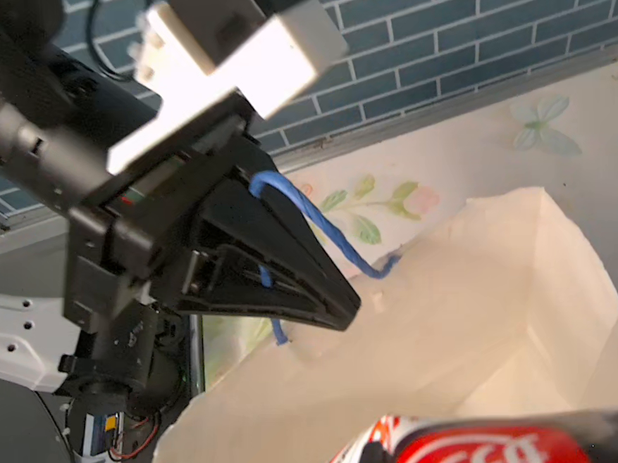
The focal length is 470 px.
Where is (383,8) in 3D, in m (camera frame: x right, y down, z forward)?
(0.097, -0.267, 0.578)

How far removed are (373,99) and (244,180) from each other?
1.755ft

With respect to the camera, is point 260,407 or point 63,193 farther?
point 260,407

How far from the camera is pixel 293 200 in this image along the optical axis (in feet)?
0.599

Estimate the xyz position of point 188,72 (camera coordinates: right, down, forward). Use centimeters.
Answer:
(-3.9, -5.0, 16.2)

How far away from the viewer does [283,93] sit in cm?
14.4

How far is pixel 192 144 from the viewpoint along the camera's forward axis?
0.190m

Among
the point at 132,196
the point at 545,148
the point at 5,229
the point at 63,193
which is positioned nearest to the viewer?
the point at 132,196

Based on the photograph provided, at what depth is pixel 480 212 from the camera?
245 millimetres

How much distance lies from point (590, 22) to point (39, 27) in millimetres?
731

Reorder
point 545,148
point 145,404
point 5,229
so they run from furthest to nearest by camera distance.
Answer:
1. point 5,229
2. point 545,148
3. point 145,404

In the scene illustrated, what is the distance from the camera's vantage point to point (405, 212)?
59.4cm

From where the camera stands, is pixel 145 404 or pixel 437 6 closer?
pixel 145 404

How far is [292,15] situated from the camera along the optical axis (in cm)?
13.6

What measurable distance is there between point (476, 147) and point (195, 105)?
1.713 ft

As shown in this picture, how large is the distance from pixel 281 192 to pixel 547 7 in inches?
24.11

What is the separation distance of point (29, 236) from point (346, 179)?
1.523ft

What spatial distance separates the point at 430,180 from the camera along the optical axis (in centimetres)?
60.6

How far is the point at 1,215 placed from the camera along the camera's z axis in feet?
2.486

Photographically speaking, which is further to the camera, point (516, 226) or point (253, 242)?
point (516, 226)

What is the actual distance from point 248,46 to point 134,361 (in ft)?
1.276

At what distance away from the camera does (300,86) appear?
0.140 metres

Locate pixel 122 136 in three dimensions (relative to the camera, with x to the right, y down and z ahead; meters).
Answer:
(-0.069, -0.035, 0.191)
